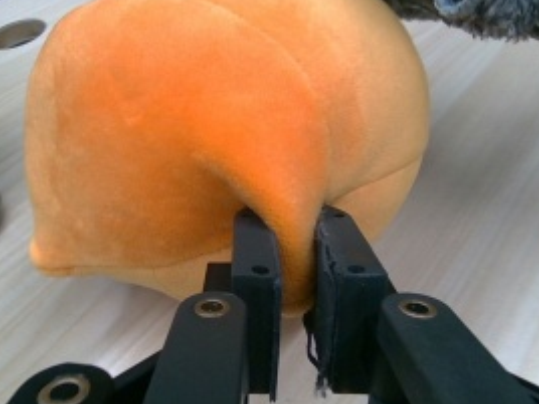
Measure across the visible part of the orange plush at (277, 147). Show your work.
Physical size ≈ 9.9 cm
Edge pixels: (25, 147), (425, 147)
Size in pixels = 425 - 25 = 400 px
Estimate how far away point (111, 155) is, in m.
0.092
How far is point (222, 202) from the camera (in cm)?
9.1
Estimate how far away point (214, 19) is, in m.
0.088
